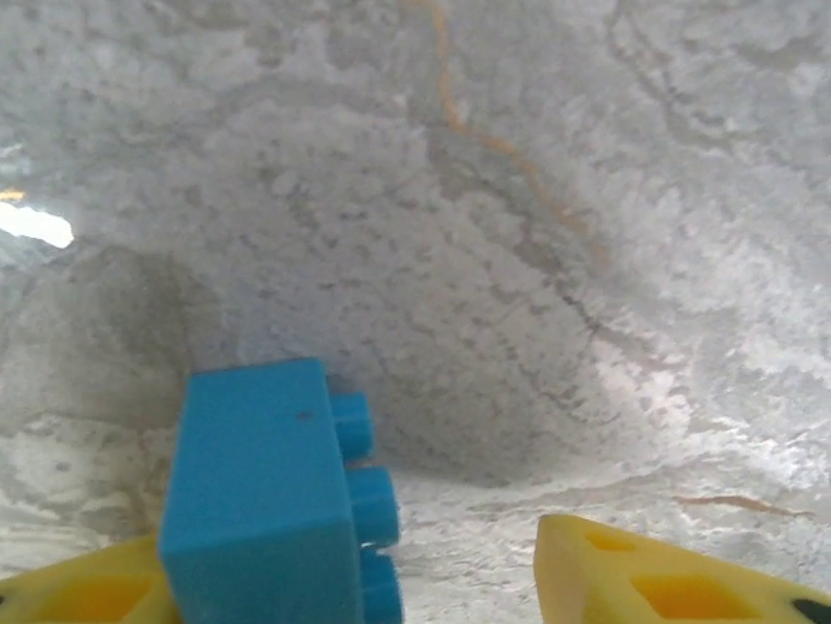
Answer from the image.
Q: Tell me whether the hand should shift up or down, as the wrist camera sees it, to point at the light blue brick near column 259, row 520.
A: up
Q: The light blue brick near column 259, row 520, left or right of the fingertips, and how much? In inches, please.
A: left: 0.5
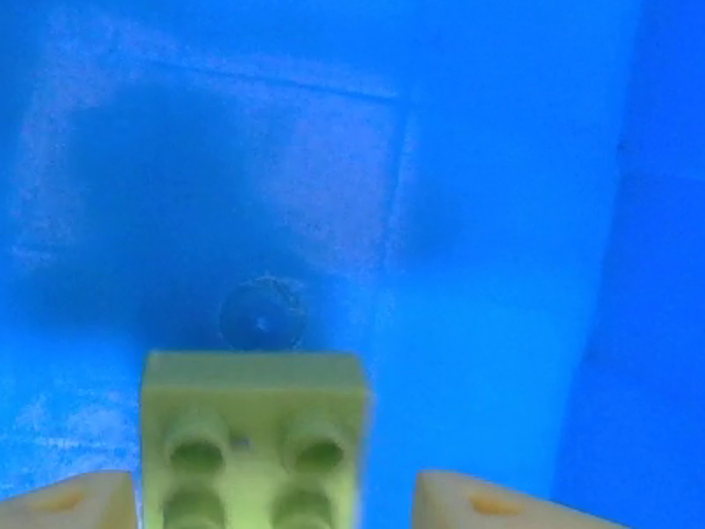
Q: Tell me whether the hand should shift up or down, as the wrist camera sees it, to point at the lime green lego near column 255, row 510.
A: down
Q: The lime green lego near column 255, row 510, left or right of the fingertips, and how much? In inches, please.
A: left: 0.1
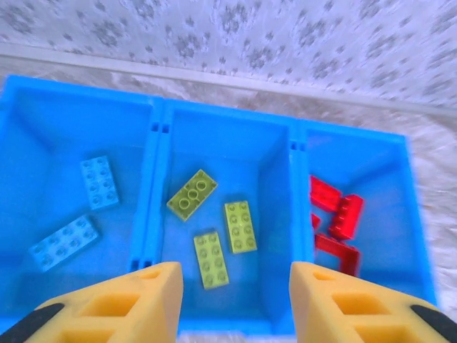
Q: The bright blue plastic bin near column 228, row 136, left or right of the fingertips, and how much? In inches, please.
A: left: 0.3
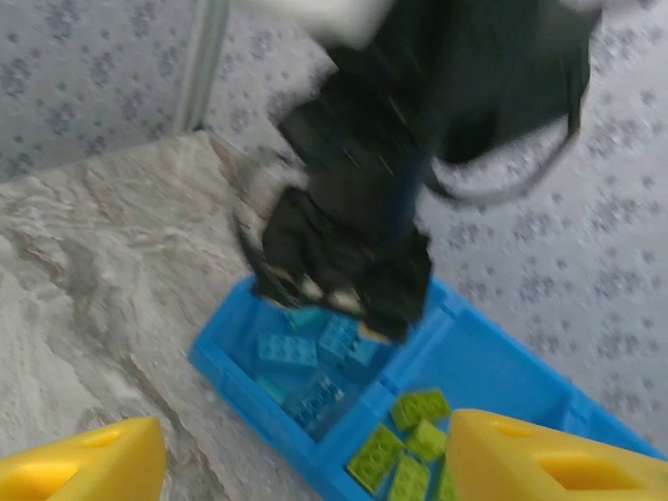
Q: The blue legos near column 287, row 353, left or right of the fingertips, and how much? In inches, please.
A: left: 0.5
